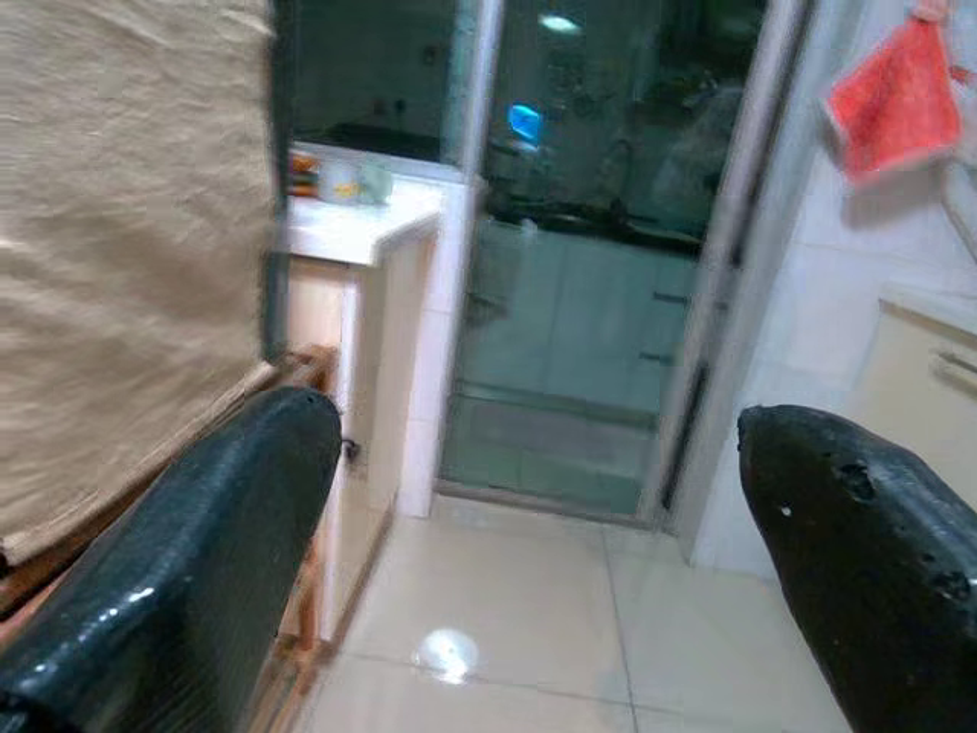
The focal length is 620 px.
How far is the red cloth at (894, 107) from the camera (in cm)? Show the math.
Physical size: about 20.8 cm
Opposite edges: (879, 49), (910, 166)
Size in the image = sqrt((910 - 879)^2 + (166 - 49)^2) = 121 px
Distance = focal length * physical size / size in the image = 620 * 20.8 / 121 = 106.6 cm
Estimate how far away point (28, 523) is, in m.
0.371
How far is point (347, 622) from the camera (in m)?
1.097
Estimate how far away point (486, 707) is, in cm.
99.4
